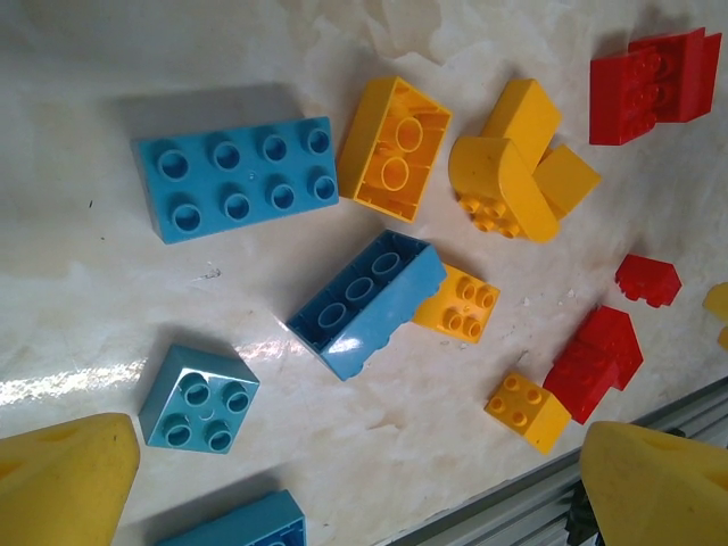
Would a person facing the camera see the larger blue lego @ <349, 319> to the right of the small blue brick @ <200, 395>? no
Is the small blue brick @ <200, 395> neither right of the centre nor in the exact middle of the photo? yes
